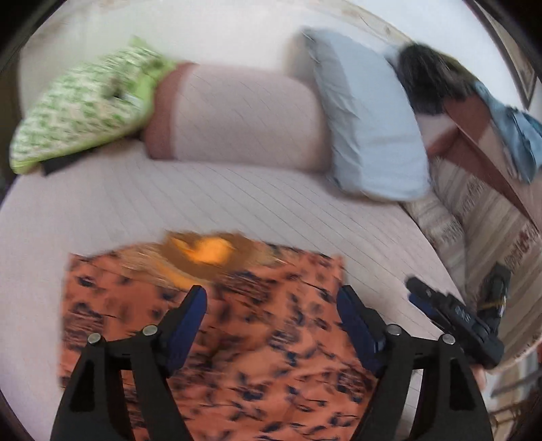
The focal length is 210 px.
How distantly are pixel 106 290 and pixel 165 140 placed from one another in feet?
1.190

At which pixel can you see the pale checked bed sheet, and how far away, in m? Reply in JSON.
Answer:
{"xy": [203, 200], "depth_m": 0.324}

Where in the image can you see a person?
(424, 76)

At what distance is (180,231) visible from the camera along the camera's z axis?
276mm

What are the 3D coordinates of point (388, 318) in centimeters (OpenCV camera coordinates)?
(18.6, 13.5, 26.9)

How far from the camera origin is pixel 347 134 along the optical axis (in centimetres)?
39.7

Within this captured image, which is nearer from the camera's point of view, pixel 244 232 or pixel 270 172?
pixel 244 232

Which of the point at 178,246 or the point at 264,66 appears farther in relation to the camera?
the point at 264,66

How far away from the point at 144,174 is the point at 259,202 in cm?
22.6

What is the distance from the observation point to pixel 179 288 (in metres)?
0.221

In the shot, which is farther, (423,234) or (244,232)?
(423,234)

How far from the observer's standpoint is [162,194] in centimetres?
31.1

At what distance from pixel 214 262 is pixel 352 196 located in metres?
0.339

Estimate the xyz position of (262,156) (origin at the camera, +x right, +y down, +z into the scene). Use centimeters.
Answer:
(-1.7, -18.1, 47.1)

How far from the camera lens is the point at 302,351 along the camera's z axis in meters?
0.196

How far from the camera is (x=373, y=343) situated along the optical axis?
6.5cm

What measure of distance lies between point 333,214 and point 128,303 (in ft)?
1.193

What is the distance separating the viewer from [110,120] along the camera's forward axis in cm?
28.2

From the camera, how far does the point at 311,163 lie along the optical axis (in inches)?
19.88
